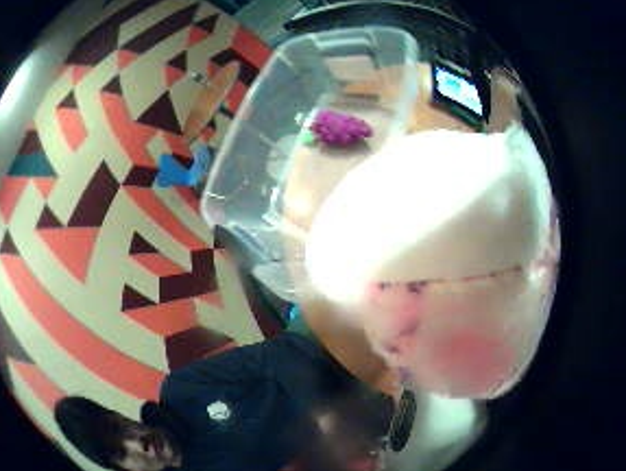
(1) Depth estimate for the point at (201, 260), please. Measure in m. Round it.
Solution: Its depth is about 1.33 m.
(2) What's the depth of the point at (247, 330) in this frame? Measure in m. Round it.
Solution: Maybe 1.23 m.
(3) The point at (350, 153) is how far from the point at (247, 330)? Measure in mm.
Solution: About 1452 mm apart.
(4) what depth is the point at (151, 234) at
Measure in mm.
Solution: About 1000 mm.
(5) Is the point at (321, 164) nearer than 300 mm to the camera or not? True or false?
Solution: False.
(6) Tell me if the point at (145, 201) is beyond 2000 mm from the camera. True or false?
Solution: False.
